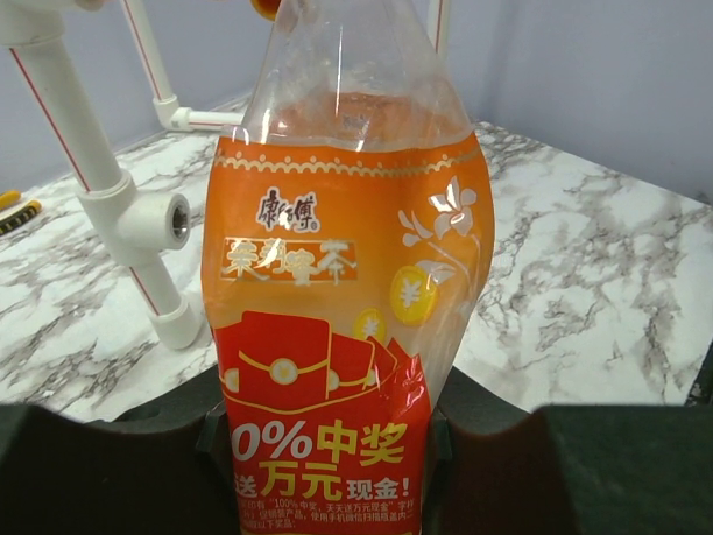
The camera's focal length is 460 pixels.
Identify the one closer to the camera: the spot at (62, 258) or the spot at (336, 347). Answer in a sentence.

Looking at the spot at (62, 258) and the spot at (336, 347), the camera sits closer to the spot at (336, 347).

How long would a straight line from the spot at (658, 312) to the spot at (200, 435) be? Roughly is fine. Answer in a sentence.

The direct distance between the spot at (658, 312) and the spot at (200, 435) works out to 0.48 m.

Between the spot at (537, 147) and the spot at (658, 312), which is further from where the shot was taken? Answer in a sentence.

Of the spot at (658, 312) and the spot at (537, 147), the one with the larger depth is the spot at (537, 147).

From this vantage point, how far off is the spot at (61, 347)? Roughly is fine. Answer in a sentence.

The z-distance from the camera to the spot at (61, 347) is 0.41 m.

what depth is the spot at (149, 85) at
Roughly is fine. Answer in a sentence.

The picture puts the spot at (149, 85) at a depth of 0.64 m.

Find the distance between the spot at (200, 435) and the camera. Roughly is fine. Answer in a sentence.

The distance between the lens and the spot at (200, 435) is 0.07 m.

